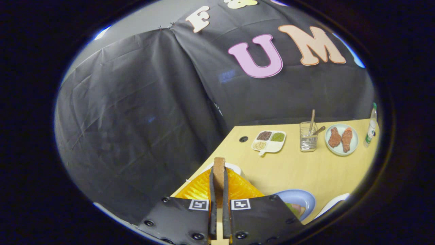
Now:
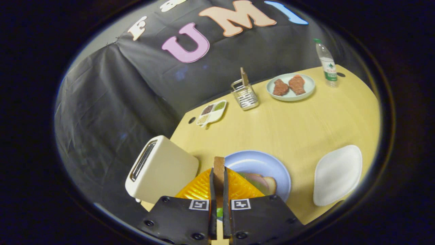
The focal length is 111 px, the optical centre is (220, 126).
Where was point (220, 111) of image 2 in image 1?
[279, 143]
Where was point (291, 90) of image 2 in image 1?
[341, 143]
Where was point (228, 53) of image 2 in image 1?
[298, 82]
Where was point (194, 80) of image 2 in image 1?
[256, 97]
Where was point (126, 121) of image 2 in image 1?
[171, 118]
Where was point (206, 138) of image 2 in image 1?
[261, 167]
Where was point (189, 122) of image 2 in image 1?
[240, 140]
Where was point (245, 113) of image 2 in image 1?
[302, 154]
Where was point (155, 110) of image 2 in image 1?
[204, 114]
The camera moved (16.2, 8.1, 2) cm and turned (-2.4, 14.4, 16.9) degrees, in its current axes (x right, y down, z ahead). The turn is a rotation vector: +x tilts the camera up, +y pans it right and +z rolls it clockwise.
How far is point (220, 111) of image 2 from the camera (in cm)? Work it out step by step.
In image 1: (279, 143)
Lens distortion: too large to triangulate
Estimated depth ≈ 50.1 cm
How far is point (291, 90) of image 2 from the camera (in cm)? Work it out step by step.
In image 1: (341, 143)
Lens distortion: too large to triangulate
Estimated depth ≈ 34.5 cm
